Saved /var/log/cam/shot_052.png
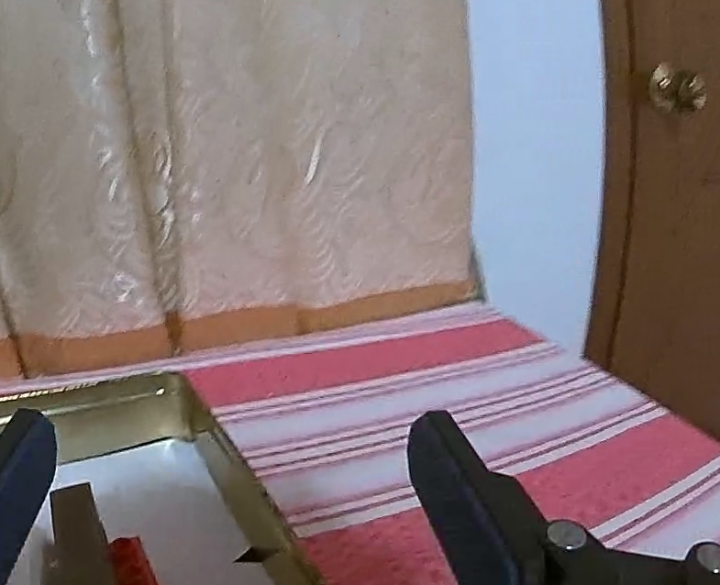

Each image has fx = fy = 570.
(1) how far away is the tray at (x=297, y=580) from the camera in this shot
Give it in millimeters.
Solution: Somewhere near 169 mm.
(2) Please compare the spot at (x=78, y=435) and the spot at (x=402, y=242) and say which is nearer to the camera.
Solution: The spot at (x=78, y=435) is closer to the camera.
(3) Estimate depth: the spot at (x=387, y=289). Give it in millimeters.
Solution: Close to 461 mm.
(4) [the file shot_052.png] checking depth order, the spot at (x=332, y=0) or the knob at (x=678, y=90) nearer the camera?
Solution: The spot at (x=332, y=0) is nearer the lens.
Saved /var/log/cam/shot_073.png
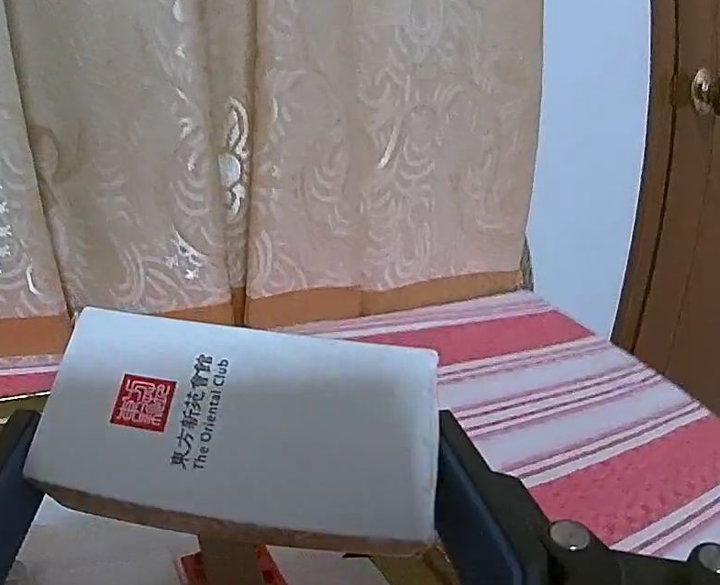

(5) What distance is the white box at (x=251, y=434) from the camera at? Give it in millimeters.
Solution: Its depth is about 99 mm.
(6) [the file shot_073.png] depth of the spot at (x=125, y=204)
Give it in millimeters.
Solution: It's about 326 mm away.
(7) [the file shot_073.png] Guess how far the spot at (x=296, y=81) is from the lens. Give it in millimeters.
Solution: Close to 316 mm.
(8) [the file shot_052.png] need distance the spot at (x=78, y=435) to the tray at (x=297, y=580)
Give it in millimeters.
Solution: Approximately 151 mm.
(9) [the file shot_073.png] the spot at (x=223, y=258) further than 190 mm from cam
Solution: Yes
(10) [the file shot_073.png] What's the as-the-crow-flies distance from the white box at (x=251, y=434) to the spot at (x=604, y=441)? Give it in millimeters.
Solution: Roughly 278 mm in a straight line.
